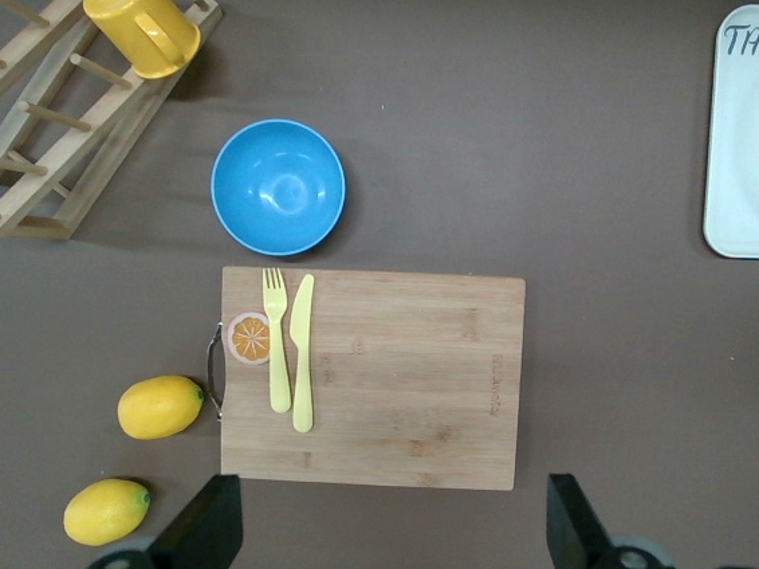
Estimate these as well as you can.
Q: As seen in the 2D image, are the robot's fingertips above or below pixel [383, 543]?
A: above
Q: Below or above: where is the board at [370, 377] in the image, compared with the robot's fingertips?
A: above
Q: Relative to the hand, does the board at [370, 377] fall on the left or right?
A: left
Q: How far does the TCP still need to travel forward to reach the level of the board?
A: approximately 401 millimetres
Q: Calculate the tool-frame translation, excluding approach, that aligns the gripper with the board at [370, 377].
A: left: 53 millimetres, then down: 70 millimetres
